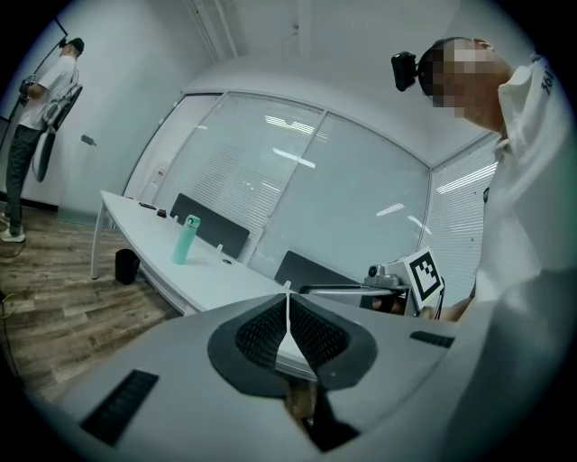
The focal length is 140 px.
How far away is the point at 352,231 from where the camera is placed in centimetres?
97.6

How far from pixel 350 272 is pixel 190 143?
2.003m

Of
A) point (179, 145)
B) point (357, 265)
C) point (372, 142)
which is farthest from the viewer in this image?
point (179, 145)

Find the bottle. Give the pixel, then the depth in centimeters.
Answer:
(186, 238), 50.7 centimeters

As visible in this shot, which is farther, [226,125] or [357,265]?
[226,125]

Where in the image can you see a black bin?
(127,266)

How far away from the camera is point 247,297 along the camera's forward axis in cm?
57.1

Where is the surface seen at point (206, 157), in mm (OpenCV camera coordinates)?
(-796, -695, 1118)

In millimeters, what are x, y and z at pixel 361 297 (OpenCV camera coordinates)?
(89, 83, 142)

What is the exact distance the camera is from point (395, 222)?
0.964 m

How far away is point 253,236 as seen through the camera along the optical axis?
1004 millimetres

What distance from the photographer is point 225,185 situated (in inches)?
42.12

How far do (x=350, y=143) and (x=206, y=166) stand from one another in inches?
53.23

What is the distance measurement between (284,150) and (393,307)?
123.7cm

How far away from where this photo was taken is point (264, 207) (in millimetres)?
1031

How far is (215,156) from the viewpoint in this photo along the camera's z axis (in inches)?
43.79

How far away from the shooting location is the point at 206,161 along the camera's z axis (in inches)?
43.77

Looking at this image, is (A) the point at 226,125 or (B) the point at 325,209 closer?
(B) the point at 325,209

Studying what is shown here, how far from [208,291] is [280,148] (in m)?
1.158
